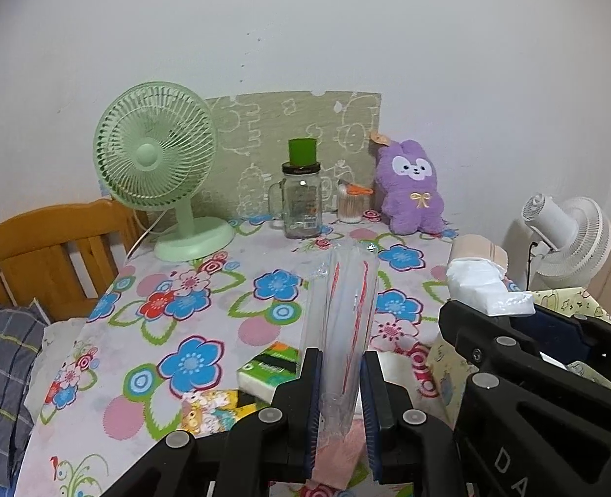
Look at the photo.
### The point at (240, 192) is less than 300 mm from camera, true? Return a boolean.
false

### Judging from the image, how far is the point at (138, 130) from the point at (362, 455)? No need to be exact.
491 mm

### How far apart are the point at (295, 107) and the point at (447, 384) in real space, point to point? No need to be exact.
583 mm

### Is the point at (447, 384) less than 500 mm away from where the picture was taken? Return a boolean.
true

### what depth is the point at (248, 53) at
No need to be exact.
534 mm

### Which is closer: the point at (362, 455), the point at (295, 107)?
the point at (362, 455)

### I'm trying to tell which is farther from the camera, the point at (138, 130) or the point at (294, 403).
the point at (138, 130)

